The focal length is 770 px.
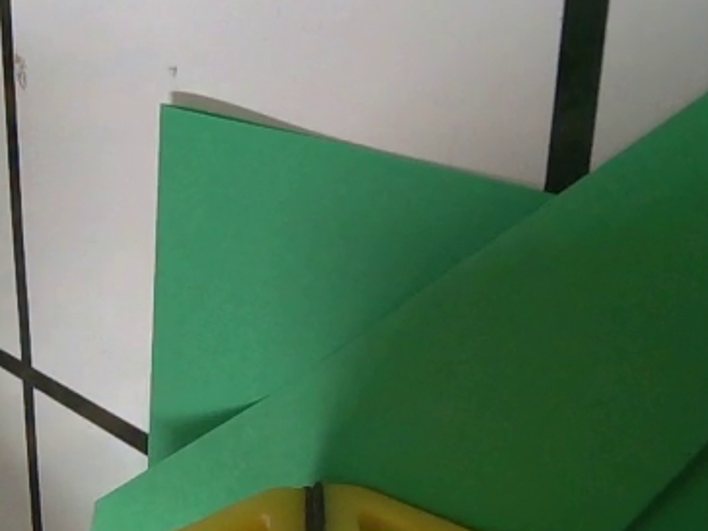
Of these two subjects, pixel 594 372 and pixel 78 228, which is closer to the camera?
pixel 594 372

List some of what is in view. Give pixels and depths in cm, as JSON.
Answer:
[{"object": "paper", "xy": [496, 356], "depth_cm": 7.5}]

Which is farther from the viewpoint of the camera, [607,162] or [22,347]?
[22,347]

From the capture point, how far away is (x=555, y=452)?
0.238 feet

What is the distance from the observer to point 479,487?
78mm

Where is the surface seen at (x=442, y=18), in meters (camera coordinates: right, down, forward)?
(0.008, -0.024, 0.074)

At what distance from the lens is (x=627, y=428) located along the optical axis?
68 mm

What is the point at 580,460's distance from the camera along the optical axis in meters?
0.071

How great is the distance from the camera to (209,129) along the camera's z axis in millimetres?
96

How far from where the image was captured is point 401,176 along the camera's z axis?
0.079 meters

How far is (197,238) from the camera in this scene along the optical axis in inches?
3.98

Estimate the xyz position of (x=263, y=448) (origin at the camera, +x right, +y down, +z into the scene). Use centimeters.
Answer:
(-1.2, 2.3, 9.9)

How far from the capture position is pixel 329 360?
0.089 metres

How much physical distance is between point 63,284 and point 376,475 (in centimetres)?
6.9

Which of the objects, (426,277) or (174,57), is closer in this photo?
(426,277)

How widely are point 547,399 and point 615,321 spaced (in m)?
0.010

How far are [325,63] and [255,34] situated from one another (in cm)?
1.2
